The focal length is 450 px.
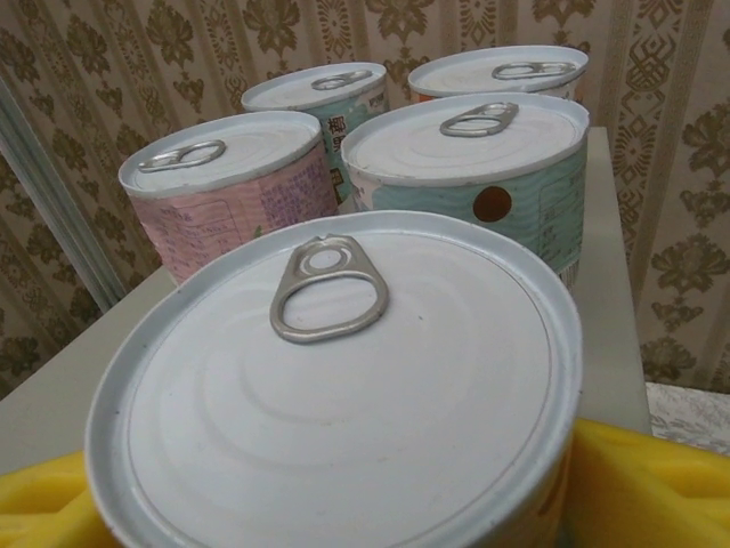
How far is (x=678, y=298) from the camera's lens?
0.48 metres

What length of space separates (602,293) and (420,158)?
0.08m

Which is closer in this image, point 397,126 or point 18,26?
point 397,126

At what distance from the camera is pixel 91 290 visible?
846mm

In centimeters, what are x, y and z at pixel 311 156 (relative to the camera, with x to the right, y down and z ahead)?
(-1.9, -4.0, 15.4)

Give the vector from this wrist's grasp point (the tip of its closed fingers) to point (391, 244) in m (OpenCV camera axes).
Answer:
(0.004, -0.042, 0.002)

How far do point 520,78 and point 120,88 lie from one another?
1.949 ft

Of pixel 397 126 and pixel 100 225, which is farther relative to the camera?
pixel 100 225

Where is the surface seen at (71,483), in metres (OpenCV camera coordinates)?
(-0.047, 0.033, 0.070)

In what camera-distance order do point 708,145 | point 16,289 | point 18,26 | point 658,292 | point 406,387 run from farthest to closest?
point 16,289
point 18,26
point 658,292
point 708,145
point 406,387

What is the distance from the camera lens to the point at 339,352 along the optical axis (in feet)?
0.24

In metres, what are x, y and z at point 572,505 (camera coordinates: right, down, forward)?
(0.036, 0.041, 0.078)

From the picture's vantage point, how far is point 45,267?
770mm

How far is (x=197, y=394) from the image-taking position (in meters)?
0.07

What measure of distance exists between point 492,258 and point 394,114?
95mm

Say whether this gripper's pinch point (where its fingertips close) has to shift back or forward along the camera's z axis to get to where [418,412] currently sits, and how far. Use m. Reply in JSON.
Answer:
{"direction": "back", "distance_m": 0.031}

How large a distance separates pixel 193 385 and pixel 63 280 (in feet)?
2.95

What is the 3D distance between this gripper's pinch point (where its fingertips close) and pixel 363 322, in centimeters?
3.2

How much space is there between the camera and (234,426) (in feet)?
0.21

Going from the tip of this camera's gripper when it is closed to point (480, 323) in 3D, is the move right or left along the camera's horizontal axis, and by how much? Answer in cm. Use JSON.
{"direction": "right", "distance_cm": 1.7}

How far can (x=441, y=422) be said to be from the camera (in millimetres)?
60

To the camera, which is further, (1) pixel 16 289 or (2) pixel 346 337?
(1) pixel 16 289

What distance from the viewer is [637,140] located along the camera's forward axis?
1.331ft

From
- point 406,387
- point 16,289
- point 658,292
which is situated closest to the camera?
point 406,387

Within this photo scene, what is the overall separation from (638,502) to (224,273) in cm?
8.2

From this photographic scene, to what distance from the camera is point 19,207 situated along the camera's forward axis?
723 mm
